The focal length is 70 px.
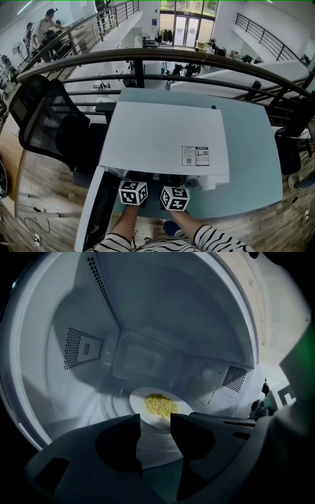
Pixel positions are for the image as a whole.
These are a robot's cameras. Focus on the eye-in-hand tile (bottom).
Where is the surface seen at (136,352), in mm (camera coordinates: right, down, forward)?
(-81, -100, 271)

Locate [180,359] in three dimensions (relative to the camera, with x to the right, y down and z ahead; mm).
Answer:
(108, -84, 331)

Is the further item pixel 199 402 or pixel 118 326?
pixel 199 402

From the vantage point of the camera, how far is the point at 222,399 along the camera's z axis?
0.15 metres

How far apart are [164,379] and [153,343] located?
167mm

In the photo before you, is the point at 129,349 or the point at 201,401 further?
the point at 129,349

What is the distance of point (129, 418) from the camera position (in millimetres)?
73

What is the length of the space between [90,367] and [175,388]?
0.32 meters

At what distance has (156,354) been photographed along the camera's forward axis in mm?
297

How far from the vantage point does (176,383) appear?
33.8cm

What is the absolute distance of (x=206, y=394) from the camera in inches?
7.77

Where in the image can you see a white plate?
(145,412)

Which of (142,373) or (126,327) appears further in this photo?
(142,373)

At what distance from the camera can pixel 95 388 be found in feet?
0.45

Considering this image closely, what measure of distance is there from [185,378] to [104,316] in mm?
312

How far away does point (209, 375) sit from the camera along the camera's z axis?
198 millimetres

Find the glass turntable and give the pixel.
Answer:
(110, 405)

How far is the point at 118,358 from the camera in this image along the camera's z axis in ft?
0.83

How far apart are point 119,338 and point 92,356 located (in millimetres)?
124
